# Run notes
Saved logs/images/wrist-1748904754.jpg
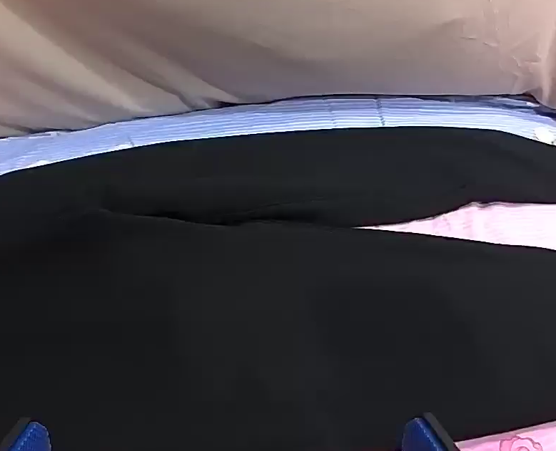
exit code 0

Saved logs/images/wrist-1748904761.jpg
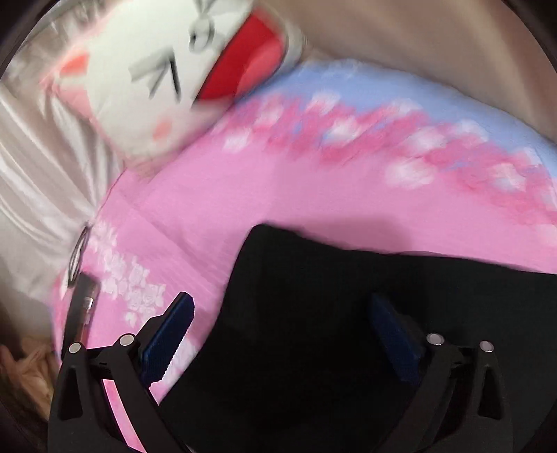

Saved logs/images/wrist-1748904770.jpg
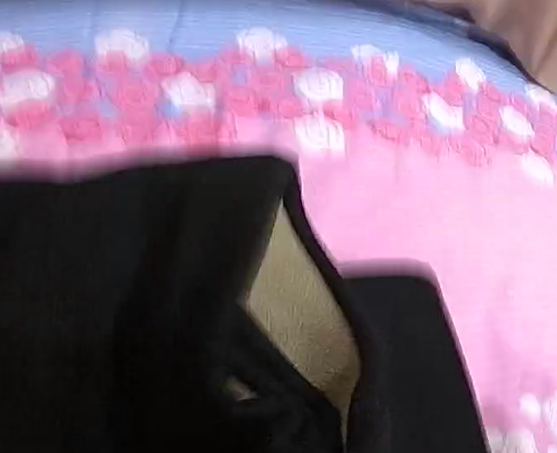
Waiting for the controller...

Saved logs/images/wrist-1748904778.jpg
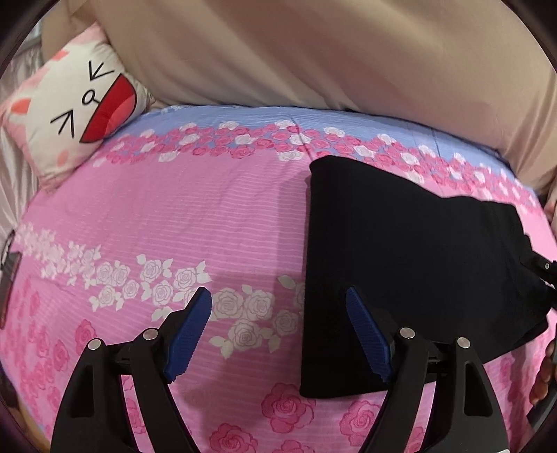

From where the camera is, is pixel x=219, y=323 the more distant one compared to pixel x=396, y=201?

no

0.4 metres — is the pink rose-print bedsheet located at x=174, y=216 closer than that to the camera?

yes

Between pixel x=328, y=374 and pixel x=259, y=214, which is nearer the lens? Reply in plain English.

The closer one is pixel x=328, y=374.

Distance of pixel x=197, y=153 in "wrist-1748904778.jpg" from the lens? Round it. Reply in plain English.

Roughly 0.30 metres.

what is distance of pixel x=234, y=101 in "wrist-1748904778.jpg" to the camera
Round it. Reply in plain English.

The depth is 0.41 metres.

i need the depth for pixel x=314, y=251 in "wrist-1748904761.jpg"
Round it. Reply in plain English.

Roughly 0.14 metres.

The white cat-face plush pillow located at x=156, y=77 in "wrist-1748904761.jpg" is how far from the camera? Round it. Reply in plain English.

It's about 0.20 metres away.

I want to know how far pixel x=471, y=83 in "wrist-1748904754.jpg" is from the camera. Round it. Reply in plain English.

0.55 metres from the camera.

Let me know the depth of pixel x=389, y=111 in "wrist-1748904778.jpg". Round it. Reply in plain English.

It's about 0.35 metres away.

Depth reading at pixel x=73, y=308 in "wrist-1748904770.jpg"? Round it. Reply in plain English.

I'd say 0.18 metres.

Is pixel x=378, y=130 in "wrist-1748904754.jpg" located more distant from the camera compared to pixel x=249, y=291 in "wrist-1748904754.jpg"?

yes

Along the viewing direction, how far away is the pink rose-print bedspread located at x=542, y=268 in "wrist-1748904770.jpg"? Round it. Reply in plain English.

The camera is 0.29 metres from the pink rose-print bedspread located at x=542, y=268 in "wrist-1748904770.jpg".

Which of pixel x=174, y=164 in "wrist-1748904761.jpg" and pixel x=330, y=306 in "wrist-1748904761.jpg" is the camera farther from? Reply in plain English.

Pixel x=174, y=164 in "wrist-1748904761.jpg".

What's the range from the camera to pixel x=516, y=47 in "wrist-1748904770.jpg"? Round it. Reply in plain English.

Depth: 0.45 metres.

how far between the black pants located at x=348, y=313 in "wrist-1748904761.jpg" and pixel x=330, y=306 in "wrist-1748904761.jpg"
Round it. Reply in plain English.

They're about 0.01 metres apart.

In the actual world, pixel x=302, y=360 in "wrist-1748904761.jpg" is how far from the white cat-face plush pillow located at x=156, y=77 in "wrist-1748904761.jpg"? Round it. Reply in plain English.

~0.36 metres

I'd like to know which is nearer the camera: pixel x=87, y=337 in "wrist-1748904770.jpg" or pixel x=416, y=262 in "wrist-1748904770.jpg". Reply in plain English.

Should be pixel x=87, y=337 in "wrist-1748904770.jpg".

